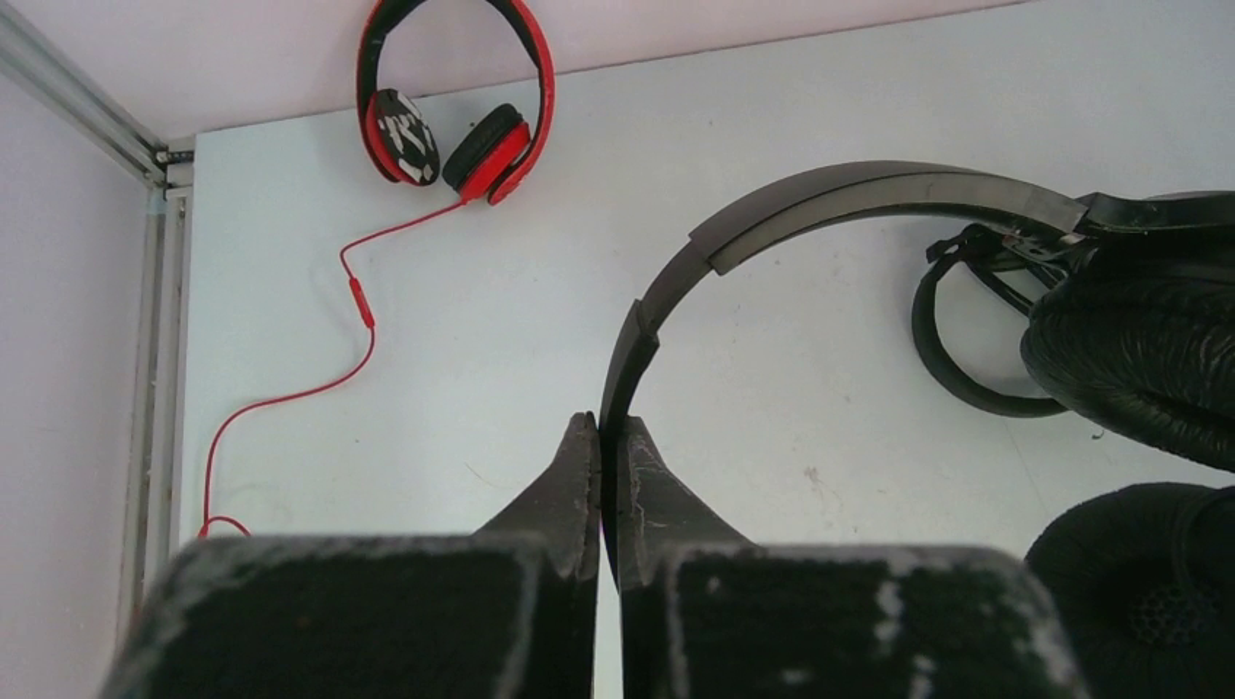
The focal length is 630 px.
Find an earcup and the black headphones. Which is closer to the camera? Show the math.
Earcup: at (500, 139), depth: about 51.5 cm
Black headphones: at (1129, 335), depth: about 11.8 cm
Compare the depths: 11.8 < 51.5
Closer to the camera: black headphones
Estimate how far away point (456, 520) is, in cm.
48.9
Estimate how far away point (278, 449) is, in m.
0.508
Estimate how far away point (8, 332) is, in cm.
45.7
